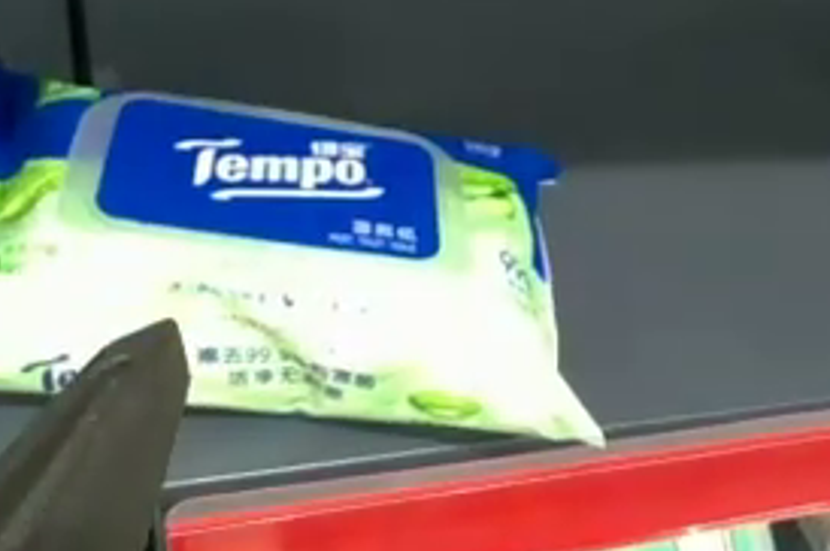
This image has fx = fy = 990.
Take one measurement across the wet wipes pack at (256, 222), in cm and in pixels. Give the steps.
Physical span ~ 9.5 cm
Opposite edges: (228, 410), (274, 111)
Apparent span = sqrt((274 - 228)**2 + (410 - 111)**2) = 303 px
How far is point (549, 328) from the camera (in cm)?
32.1
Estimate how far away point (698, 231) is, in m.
0.422
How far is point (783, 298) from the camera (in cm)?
41.0
